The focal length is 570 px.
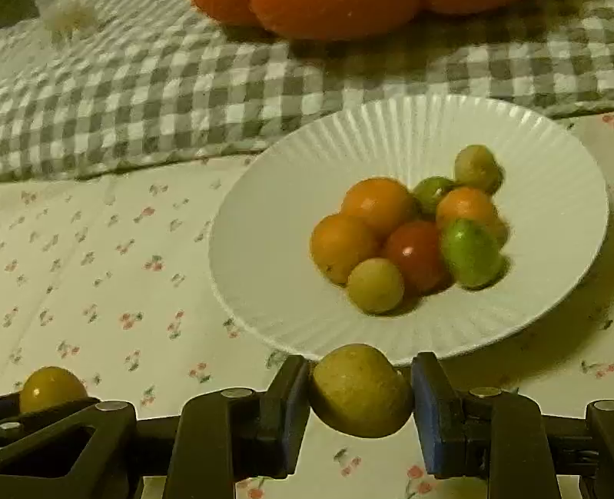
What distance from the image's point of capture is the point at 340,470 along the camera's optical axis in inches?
9.27

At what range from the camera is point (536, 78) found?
1.198 feet

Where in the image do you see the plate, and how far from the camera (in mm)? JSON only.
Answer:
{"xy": [287, 199], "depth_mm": 345}

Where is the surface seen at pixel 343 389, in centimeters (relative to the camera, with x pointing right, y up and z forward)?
(0.8, -3.2, 12.8)

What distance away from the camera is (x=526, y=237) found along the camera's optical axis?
0.911ft

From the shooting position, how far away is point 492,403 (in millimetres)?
94

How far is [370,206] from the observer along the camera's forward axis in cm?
30.2

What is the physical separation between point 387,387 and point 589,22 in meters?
0.380

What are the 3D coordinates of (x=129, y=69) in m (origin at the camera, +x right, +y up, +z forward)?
(-0.164, 0.161, 0.487)

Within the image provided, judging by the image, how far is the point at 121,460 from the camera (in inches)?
3.20

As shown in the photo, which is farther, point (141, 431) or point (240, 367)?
point (240, 367)

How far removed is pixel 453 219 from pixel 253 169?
135 millimetres

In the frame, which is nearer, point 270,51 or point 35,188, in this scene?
point 270,51

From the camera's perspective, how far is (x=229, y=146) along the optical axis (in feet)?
1.422

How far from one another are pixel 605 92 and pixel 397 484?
0.948 ft

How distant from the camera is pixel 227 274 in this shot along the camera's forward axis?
293mm

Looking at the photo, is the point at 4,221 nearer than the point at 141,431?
No

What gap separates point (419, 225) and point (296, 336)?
0.085 metres
